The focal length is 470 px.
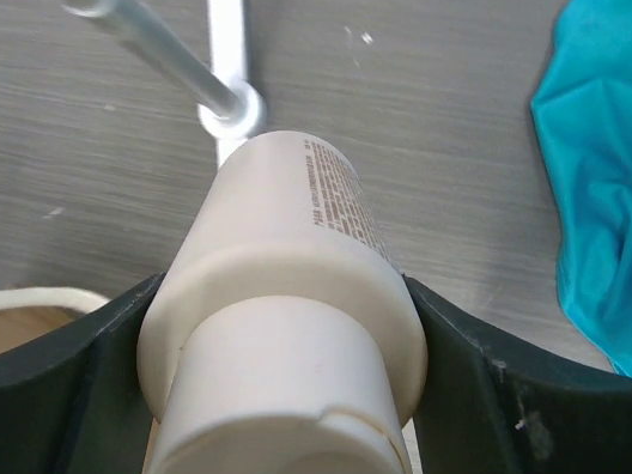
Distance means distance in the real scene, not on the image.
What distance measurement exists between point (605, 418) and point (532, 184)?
1.319 feet

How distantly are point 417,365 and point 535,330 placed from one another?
357mm

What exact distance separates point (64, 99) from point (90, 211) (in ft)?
0.385

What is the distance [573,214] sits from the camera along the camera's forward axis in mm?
387

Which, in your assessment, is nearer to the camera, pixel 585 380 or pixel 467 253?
pixel 585 380

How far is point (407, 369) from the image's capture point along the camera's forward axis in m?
0.108

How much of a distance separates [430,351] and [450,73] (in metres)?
0.364

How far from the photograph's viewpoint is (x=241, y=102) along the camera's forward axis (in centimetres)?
40.1

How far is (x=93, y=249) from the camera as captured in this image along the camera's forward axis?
18.20 inches

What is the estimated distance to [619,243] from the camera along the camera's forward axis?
1.293 feet

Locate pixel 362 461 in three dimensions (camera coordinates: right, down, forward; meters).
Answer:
(0.007, 0.035, 0.075)

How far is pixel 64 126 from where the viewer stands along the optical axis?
1.513 ft

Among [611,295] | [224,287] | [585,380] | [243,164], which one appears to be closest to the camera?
[585,380]

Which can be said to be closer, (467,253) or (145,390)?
(145,390)

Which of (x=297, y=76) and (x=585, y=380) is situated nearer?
(x=585, y=380)

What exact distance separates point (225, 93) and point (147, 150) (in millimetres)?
134

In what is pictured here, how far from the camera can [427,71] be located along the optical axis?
0.421 meters

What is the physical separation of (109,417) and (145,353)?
1.5cm

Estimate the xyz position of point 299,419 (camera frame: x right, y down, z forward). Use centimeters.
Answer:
(-0.2, 2.7, 7.1)

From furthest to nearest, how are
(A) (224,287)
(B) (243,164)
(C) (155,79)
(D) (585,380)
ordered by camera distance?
1. (C) (155,79)
2. (B) (243,164)
3. (A) (224,287)
4. (D) (585,380)

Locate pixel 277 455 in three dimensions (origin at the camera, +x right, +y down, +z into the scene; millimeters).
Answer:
(-6, 34, 73)

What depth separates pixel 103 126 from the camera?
17.98 inches

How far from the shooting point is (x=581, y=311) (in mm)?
409
